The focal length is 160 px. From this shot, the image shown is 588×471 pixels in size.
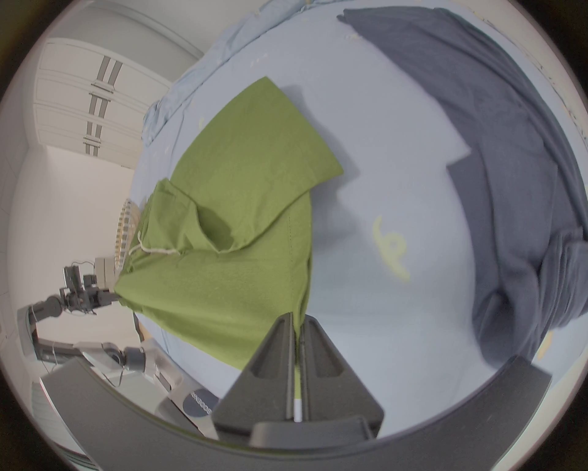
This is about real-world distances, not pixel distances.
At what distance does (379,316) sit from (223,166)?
0.23 metres

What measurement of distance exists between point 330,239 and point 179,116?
2.268 ft

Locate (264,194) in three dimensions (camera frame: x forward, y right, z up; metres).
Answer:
(0.144, -0.027, 0.039)

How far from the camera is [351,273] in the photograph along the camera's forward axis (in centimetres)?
12.2

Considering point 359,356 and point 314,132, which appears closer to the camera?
point 359,356

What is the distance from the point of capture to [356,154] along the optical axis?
12.9 centimetres

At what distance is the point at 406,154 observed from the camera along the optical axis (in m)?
0.11

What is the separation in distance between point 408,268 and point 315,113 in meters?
0.18

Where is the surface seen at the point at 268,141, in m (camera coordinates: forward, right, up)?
(0.153, -0.027, 0.100)

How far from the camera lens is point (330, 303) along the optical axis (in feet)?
0.42

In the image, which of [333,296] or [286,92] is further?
[286,92]

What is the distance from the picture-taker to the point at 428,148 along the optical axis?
0.325ft

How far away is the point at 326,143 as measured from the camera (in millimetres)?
145

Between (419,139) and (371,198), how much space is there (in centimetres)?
7.4

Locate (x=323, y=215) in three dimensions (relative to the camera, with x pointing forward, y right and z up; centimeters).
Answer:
(13.8, 2.6, 1.8)

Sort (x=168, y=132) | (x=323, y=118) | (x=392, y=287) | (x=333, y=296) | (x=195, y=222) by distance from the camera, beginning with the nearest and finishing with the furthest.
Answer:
(x=392, y=287)
(x=333, y=296)
(x=323, y=118)
(x=195, y=222)
(x=168, y=132)

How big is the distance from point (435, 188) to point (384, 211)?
0.05 metres

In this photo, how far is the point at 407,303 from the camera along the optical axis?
3.90 inches

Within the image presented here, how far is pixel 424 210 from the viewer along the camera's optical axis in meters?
0.10

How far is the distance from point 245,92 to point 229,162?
0.12m

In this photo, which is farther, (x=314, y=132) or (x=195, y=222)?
(x=195, y=222)

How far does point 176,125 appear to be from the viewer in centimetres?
40.8

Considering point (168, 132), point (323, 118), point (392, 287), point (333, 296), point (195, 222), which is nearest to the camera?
point (392, 287)
